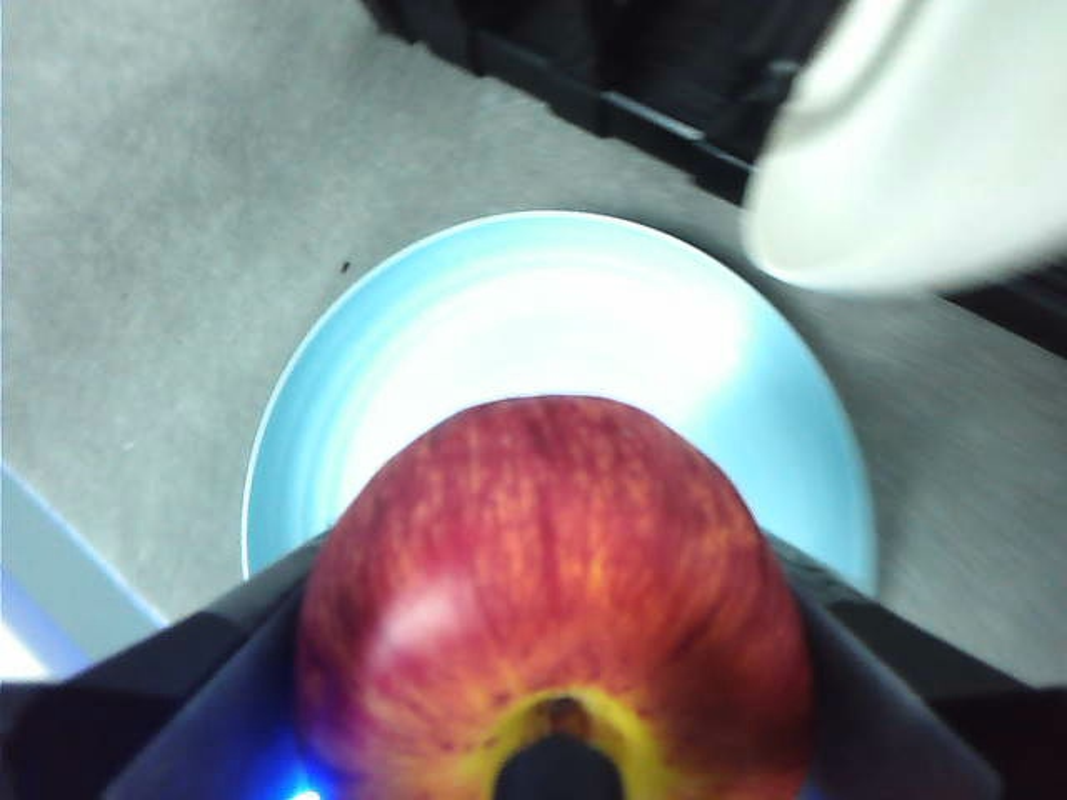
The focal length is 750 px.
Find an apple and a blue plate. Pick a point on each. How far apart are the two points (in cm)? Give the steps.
Apple: at (551, 570), depth ≈ 8.1 cm
Blue plate: at (536, 300), depth ≈ 26.8 cm
Difference across the image ≈ 5.4 cm
Depth difference = 26.8 − 8.1 = 18.7 cm
Straight-line distance = √(difference across the image² + depth difference²) = √(5.4² + 18.7²) = 19.5 cm
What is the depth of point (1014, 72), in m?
0.125
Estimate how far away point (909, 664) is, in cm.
8.7
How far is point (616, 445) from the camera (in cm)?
9.1
